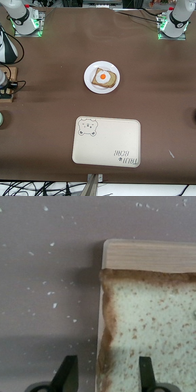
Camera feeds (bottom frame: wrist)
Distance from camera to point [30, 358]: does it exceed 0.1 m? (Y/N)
Y
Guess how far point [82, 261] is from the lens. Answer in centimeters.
18.8 cm
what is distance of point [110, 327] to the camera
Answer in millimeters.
172 mm
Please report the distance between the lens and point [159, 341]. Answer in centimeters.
17.7 cm
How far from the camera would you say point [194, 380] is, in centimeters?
19.1 cm
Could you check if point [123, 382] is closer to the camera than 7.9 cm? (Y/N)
N
